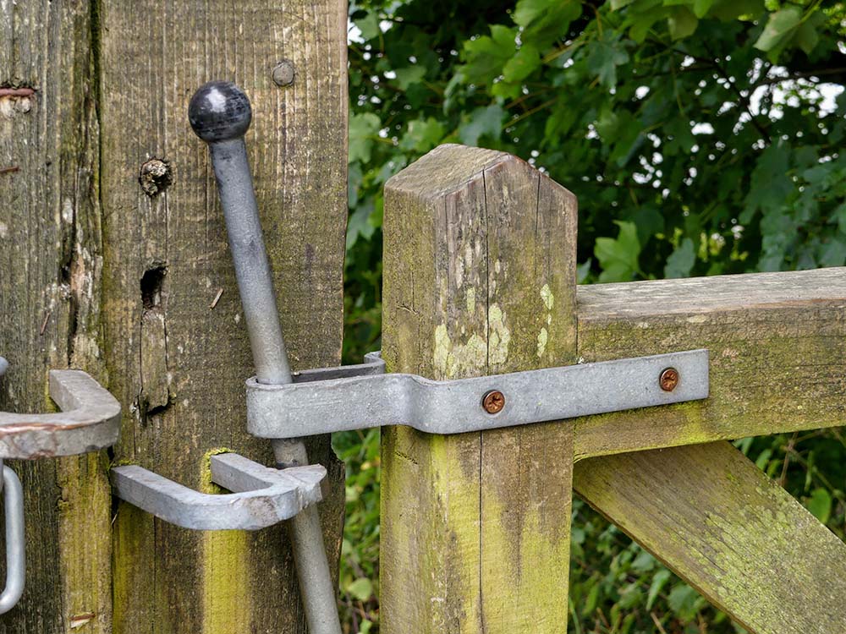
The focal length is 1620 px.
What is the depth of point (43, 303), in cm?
89.2
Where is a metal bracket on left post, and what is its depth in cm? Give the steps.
Location: (223, 509)
Opposite edges: (115, 494), (320, 494)
Span in the image = 320 - 115 = 205 px
True span ≈ 10.9 cm
Depth = focal length * true span / span in the image = 1620 * 10.9 / 205 = 86.1 cm
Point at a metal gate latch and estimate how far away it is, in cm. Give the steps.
Location: (470, 397)
Opposite edges: (247, 411), (707, 380)
Span in the image = sqrt((707 - 247)^2 + (411 - 380)^2) = 461 px
True span ≈ 26.7 cm
Depth = focal length * true span / span in the image = 1620 * 26.7 / 461 = 93.8 cm
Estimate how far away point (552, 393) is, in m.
0.962
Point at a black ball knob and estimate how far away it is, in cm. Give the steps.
Location: (219, 112)
Opposite edges: (188, 114), (252, 109)
Span in the image = sqrt((252 - 188)^2 + (114 - 109)^2) = 64 px
True span ≈ 3.5 cm
Depth = focal length * true span / span in the image = 1620 * 3.5 / 64 = 88.6 cm
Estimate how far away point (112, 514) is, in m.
0.924
